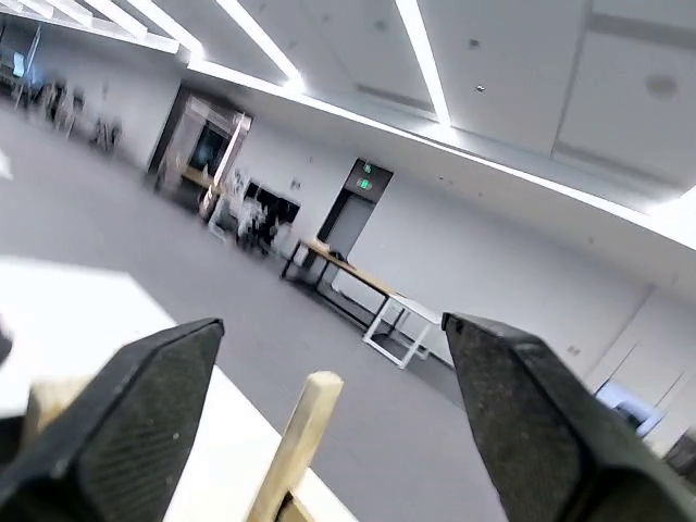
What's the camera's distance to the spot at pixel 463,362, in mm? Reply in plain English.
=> The spot at pixel 463,362 sits 87 millimetres from the camera.
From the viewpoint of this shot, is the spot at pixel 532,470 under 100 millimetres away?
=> Yes.
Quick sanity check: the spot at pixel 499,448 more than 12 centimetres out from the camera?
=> No.
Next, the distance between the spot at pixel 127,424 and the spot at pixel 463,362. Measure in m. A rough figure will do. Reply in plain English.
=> The distance from the spot at pixel 127,424 to the spot at pixel 463,362 is 0.08 metres.
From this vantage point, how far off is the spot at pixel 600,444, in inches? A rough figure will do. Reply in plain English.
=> Measured from the camera, the spot at pixel 600,444 is 2 inches away.
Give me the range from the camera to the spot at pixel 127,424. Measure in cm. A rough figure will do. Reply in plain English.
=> Along the camera's viewing axis, the spot at pixel 127,424 is 6 centimetres out.
